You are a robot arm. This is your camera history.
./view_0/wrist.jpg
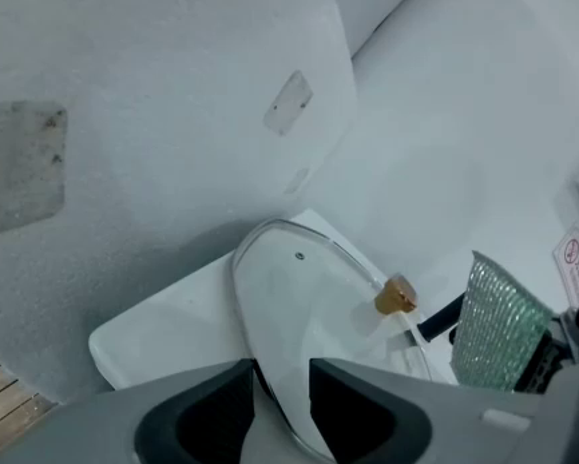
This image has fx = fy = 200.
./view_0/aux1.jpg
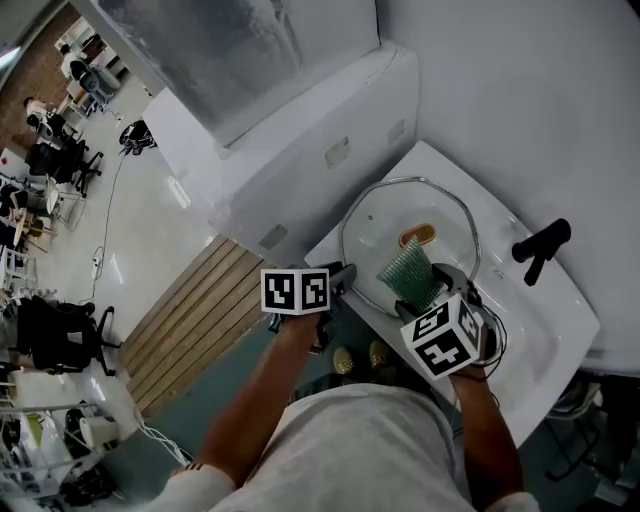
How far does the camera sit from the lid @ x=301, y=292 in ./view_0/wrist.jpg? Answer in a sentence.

The camera is separated from the lid @ x=301, y=292 in ./view_0/wrist.jpg by 0.217 m.

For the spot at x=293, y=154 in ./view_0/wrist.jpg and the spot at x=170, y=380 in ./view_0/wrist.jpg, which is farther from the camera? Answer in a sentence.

Measured from the camera, the farther of the spot at x=293, y=154 in ./view_0/wrist.jpg and the spot at x=170, y=380 in ./view_0/wrist.jpg is the spot at x=293, y=154 in ./view_0/wrist.jpg.

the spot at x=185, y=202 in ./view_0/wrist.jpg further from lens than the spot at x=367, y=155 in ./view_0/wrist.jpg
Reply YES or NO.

NO

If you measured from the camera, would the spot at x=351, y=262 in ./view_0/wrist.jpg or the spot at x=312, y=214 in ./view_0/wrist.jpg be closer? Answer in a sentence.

Measured from the camera, the closer of the spot at x=351, y=262 in ./view_0/wrist.jpg and the spot at x=312, y=214 in ./view_0/wrist.jpg is the spot at x=351, y=262 in ./view_0/wrist.jpg.

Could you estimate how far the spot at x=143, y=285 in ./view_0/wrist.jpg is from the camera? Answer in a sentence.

The photo places the spot at x=143, y=285 in ./view_0/wrist.jpg at a depth of 0.173 m.

